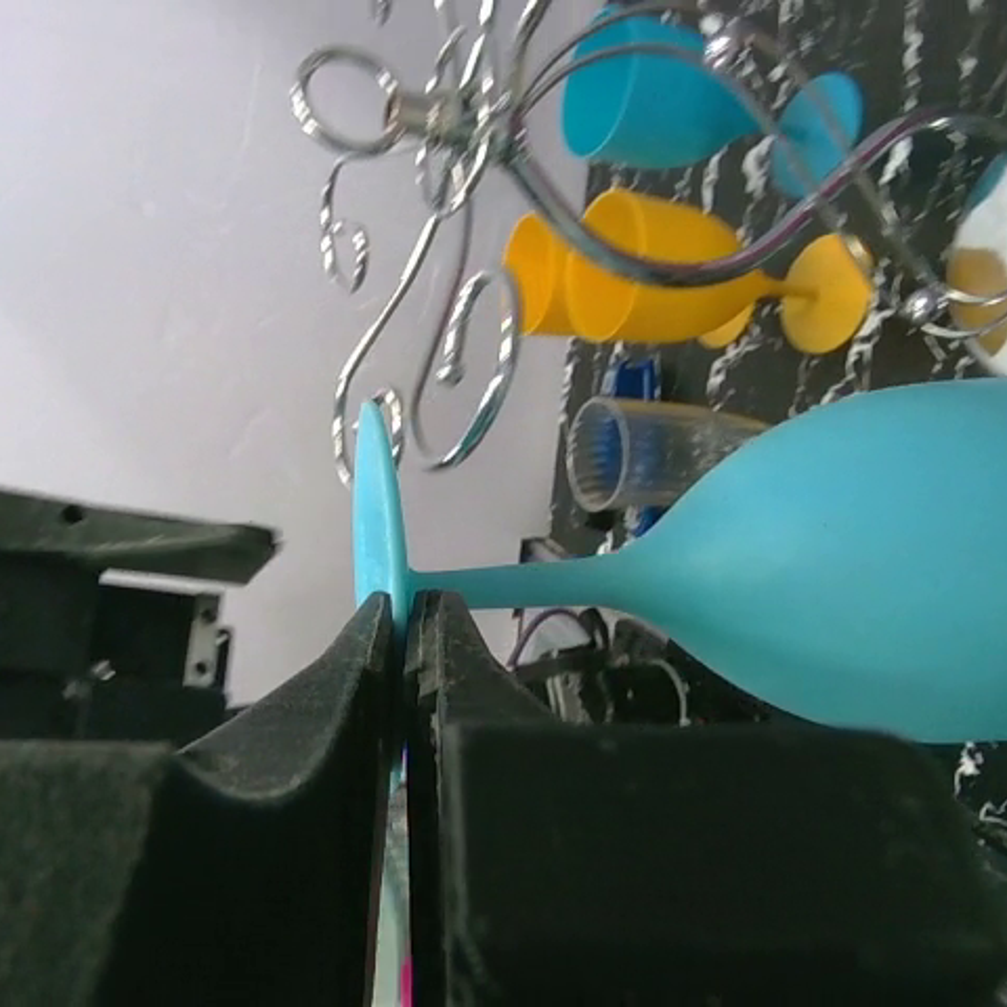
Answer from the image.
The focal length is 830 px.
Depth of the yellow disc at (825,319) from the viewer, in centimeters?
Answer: 52.1
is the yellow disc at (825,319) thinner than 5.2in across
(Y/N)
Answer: Y
